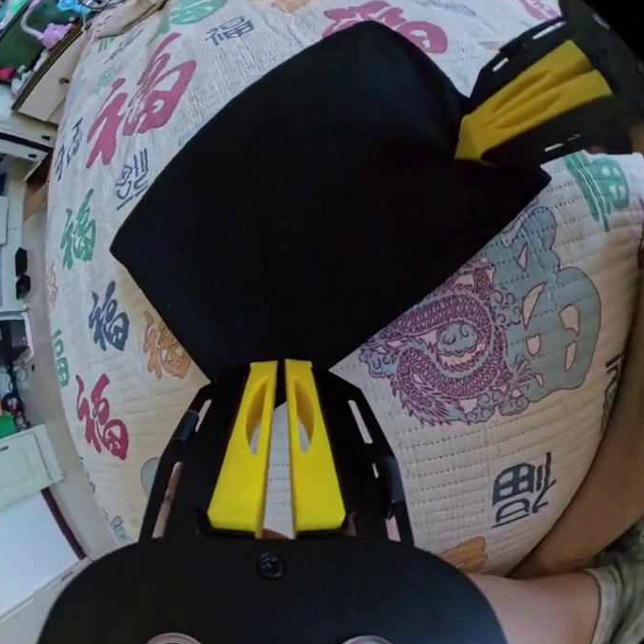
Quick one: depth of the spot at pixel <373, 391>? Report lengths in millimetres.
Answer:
181
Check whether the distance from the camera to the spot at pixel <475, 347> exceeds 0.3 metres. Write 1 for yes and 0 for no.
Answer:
0
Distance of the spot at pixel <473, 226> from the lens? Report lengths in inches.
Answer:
6.3
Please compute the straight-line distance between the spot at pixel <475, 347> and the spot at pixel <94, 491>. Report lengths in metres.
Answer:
0.535
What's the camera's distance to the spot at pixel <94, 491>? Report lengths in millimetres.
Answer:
256
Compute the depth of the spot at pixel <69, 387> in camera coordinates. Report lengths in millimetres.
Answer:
263
